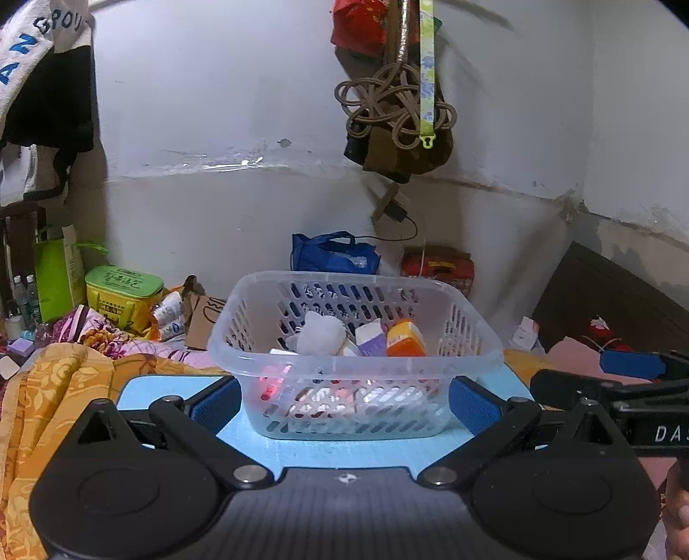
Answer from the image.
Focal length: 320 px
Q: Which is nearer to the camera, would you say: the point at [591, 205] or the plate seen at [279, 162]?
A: not visible
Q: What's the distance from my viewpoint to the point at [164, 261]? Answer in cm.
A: 95.0 cm
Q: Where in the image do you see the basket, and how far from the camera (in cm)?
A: [358, 371], 25.4 cm
